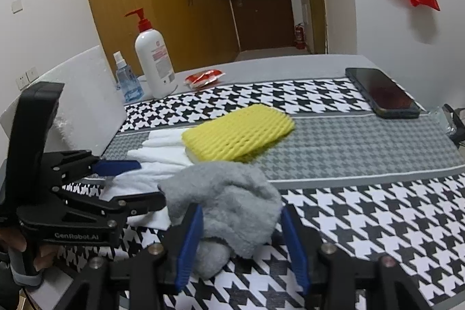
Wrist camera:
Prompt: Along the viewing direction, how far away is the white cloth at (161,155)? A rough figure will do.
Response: Looks like 24 centimetres.

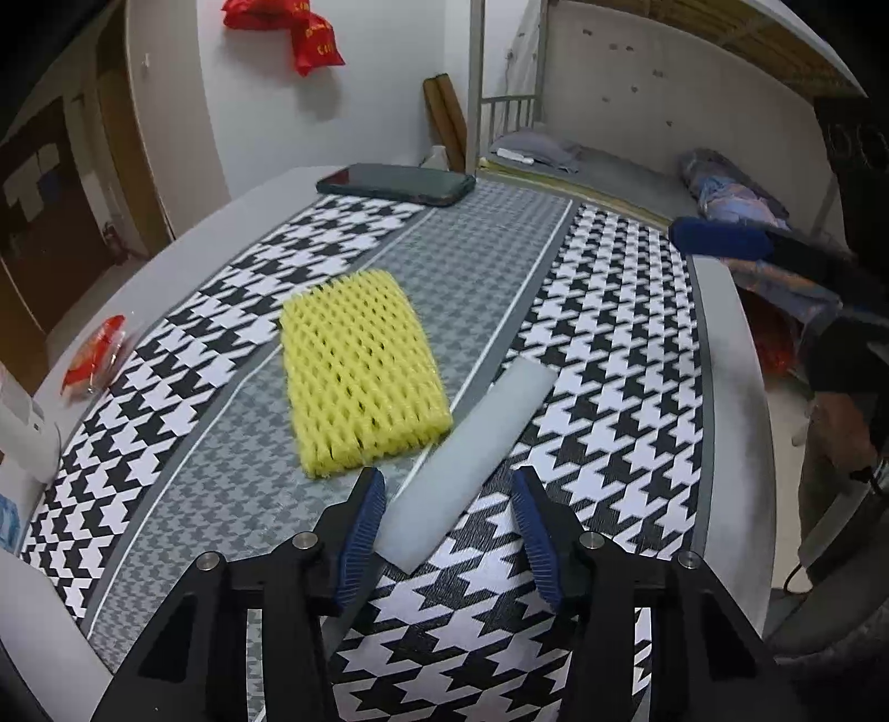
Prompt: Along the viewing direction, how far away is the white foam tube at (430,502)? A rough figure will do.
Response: Looks like 12 centimetres.

